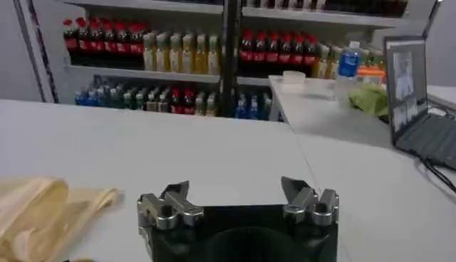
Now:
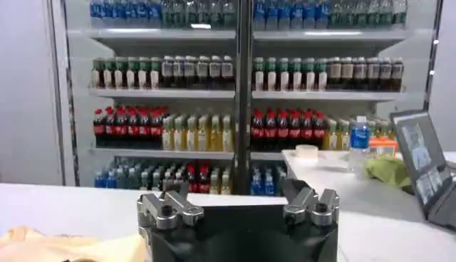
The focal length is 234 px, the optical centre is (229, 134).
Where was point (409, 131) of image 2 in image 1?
[399, 58]
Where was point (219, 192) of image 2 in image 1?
[204, 115]
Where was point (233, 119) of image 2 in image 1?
[220, 40]
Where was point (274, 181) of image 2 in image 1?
[259, 108]
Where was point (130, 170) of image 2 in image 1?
[112, 90]
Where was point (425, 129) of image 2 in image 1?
[416, 59]
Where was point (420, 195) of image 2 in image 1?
[393, 124]
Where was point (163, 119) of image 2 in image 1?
[143, 36]
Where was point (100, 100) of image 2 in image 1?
[69, 8]
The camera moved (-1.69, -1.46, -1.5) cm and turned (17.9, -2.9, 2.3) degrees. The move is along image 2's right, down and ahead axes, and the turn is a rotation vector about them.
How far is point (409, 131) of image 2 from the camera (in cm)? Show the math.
Same point in image 1: (399, 58)
Lens distortion: small
With the camera's turn undone = (399, 58) rotated by (-17.9, 2.9, -2.3) degrees = (406, 125)
Disparity in y = 125 − 131 = -6 px, too small to triangulate
Estimated depth ≈ 60.2 cm
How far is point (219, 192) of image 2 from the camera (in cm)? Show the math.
Same point in image 1: (204, 115)
Lens distortion: small
With the camera's turn undone = (204, 115) rotated by (-17.9, 2.9, -2.3) degrees = (216, 190)
Disparity in x = 216 − 219 = -3 px, too small to triangulate
Estimated depth ≈ 140.8 cm
